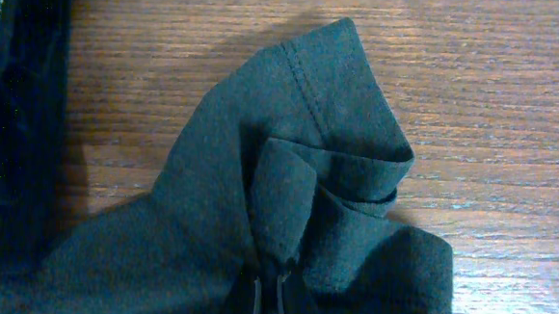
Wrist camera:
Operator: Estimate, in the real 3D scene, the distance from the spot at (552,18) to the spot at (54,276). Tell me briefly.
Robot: Taking depth into account, the spot at (552,18) and the spot at (54,276) are 20 cm apart.
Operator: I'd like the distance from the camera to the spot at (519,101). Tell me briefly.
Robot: The camera is separated from the spot at (519,101) by 12 cm.
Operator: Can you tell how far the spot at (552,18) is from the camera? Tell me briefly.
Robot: The spot at (552,18) is at a depth of 12 cm.
